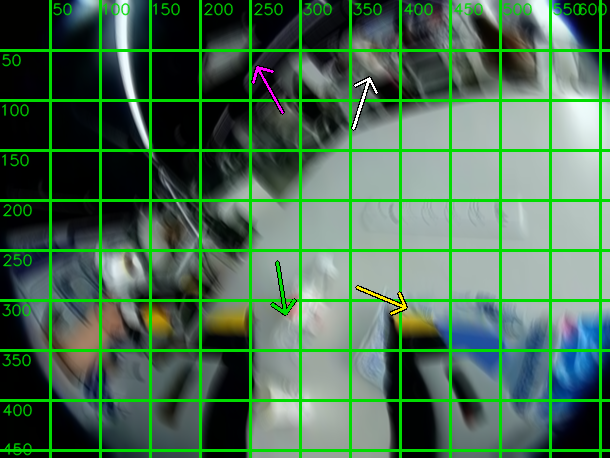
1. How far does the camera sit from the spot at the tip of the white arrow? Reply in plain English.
It's 71.1 inches away.
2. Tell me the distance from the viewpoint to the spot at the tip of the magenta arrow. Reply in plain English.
The depth is 150.1 inches.
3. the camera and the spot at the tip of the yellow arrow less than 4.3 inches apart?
No
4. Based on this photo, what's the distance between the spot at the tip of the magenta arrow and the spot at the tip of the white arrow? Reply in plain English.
Estimated: 144.7 inches.
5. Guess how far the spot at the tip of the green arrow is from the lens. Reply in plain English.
Depth: 10.8 inches.
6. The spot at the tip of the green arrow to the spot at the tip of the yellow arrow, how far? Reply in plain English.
About 6.7 inches apart.
